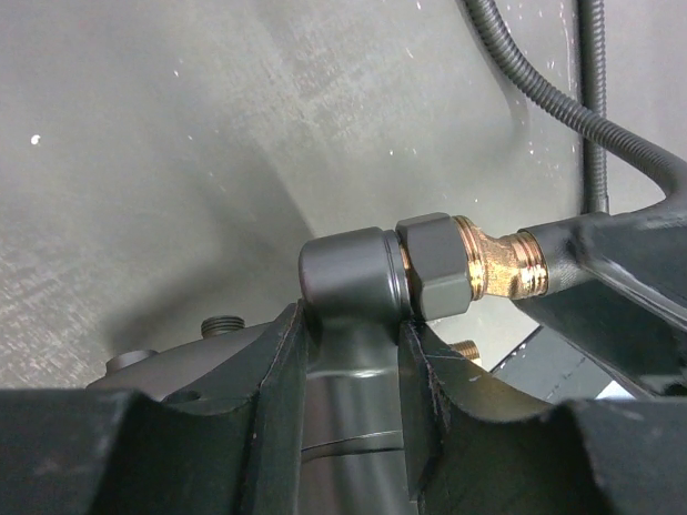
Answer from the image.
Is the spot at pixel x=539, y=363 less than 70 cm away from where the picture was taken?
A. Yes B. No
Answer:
A.
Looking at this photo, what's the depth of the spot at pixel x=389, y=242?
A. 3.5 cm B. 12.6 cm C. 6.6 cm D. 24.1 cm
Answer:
B.
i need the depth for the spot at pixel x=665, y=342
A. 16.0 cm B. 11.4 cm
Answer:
A.
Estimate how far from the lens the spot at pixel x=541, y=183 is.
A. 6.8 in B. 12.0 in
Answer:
B.
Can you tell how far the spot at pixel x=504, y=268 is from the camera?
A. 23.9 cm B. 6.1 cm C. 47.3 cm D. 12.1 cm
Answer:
D.
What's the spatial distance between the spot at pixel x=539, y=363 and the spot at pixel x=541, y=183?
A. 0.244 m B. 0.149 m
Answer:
B.
